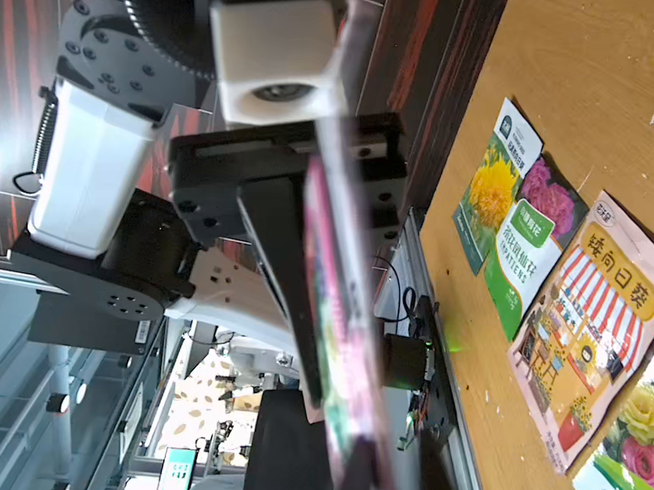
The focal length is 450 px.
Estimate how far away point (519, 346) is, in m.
0.419
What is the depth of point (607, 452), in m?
0.296
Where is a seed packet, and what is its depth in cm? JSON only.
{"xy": [515, 146], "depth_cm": 50.4}
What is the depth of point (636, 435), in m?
0.278
